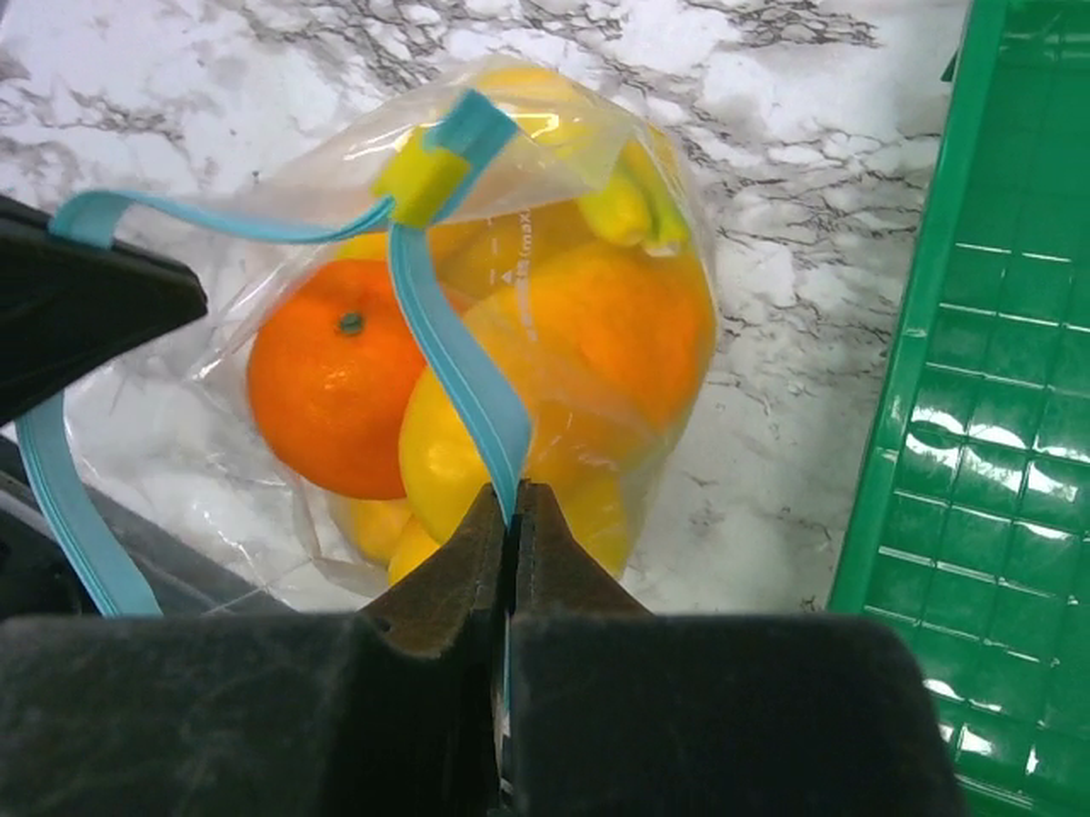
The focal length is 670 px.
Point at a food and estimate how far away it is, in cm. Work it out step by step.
Position in the image: (334, 366)
Endpoints: (318, 484), (350, 261)
Apparent span = sqrt((350 - 318)^2 + (484 - 261)^2) = 225 px
Actual span: about 6.6 cm
Depth = focal length * actual span / apparent span = 670 * 6.6 / 225 = 19.7 cm
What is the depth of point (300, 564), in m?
0.373
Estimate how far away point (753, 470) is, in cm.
31.1
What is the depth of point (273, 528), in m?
0.379
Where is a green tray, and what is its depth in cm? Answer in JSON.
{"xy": [966, 554], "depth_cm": 28.3}
